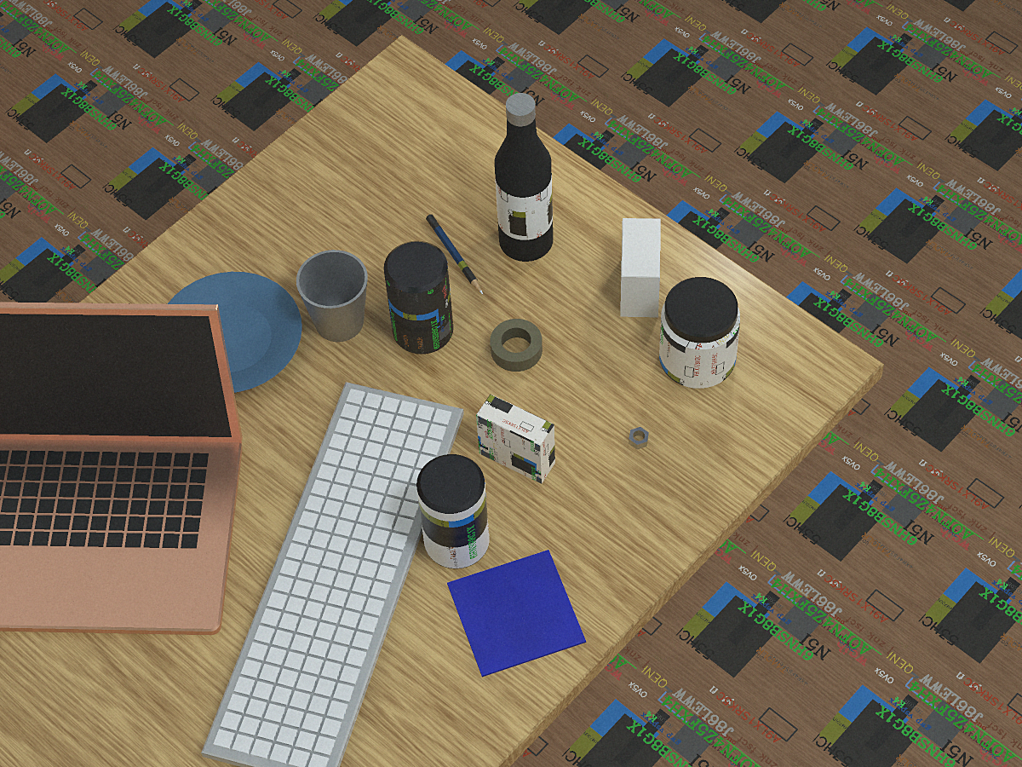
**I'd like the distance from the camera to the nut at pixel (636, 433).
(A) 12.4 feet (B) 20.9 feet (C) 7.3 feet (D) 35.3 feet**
(C)

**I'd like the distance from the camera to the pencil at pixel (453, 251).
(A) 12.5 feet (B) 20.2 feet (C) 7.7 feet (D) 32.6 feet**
(C)

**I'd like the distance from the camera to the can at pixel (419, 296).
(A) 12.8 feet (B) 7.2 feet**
(B)

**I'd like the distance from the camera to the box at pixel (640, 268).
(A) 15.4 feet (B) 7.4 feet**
(B)

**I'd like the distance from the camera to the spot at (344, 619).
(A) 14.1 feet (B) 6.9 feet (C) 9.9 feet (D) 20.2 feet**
(B)

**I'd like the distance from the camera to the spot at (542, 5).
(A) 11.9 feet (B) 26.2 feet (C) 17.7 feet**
(A)

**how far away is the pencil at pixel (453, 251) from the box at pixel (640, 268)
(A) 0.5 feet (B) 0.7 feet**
(B)

